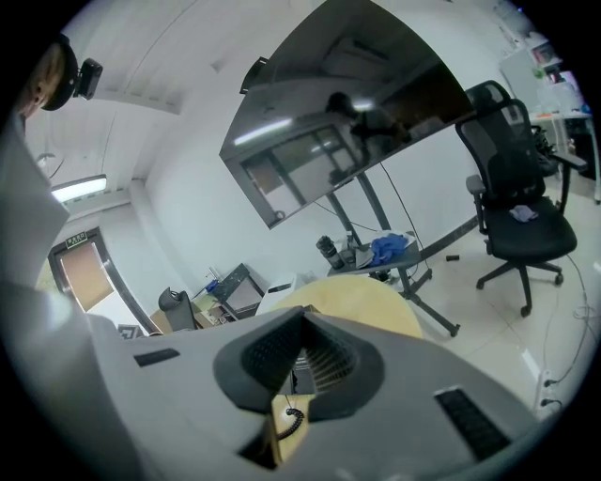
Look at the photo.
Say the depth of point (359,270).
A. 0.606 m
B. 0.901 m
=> A
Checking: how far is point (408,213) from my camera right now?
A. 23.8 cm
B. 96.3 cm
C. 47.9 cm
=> B
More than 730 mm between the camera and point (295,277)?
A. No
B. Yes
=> B
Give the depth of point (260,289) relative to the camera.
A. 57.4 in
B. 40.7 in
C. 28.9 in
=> A
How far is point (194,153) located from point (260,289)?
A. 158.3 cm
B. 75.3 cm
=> A
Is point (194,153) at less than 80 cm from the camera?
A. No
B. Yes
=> A
